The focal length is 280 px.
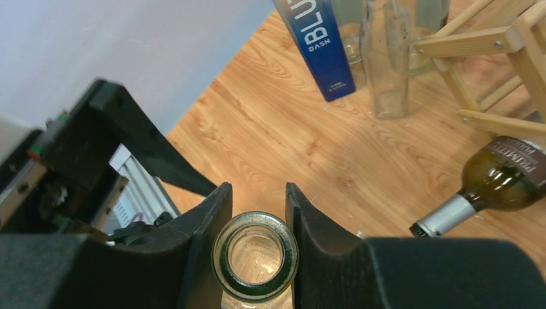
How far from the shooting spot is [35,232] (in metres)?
0.167

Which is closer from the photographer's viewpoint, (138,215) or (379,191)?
(379,191)

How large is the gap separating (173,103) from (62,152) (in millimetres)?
553

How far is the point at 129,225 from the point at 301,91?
43.8 cm

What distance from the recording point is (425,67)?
0.461 meters

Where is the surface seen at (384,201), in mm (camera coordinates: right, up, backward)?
(177, -76, -429)

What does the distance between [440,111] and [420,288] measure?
0.486 meters

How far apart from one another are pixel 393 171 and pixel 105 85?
1.332ft

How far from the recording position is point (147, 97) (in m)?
0.650

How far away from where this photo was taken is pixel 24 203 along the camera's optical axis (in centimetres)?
15.7

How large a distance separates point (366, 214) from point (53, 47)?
1.985 feet

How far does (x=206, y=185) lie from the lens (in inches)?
8.74

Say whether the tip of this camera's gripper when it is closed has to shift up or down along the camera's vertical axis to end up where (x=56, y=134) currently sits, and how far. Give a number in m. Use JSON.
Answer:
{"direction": "up", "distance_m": 0.030}

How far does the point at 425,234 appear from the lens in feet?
1.031

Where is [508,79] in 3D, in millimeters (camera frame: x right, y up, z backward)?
(358, 110, -412)

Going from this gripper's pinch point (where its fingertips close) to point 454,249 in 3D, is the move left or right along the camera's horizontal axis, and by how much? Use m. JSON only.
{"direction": "right", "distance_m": 0.028}

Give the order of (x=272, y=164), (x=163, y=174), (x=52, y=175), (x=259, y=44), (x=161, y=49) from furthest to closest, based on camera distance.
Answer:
(x=259, y=44), (x=161, y=49), (x=272, y=164), (x=163, y=174), (x=52, y=175)

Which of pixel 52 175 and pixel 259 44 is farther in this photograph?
pixel 259 44

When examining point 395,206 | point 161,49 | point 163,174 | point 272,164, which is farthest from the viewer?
point 161,49

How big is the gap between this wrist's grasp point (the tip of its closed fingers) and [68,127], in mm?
117

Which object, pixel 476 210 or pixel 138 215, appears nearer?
pixel 476 210

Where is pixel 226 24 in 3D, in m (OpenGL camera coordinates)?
(-0.105, 0.311, -0.669)

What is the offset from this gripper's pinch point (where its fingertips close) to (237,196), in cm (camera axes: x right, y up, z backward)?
(-5.9, -6.5, -39.6)

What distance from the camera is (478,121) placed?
31.7 cm

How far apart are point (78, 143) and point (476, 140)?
1.584 ft

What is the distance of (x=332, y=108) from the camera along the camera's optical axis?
51.9cm

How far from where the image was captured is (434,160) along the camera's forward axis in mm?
418
